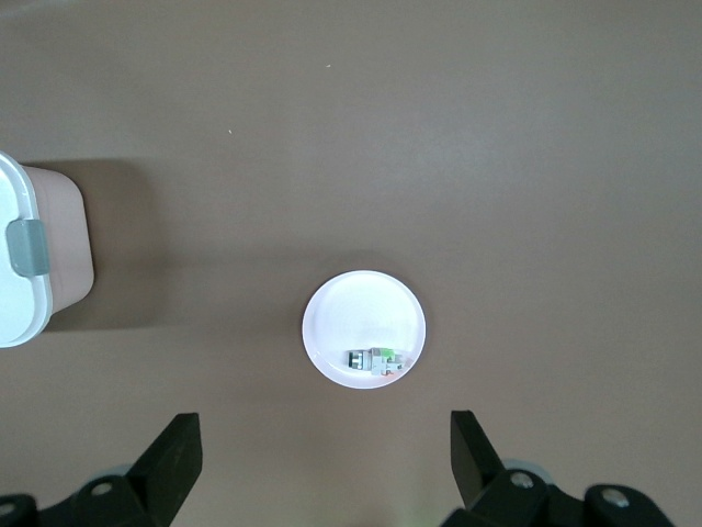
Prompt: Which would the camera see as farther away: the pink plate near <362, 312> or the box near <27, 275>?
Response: I think the pink plate.

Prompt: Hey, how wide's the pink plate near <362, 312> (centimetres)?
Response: Maybe 19 centimetres.

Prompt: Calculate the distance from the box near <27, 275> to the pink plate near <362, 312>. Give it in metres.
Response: Close to 0.42 metres.

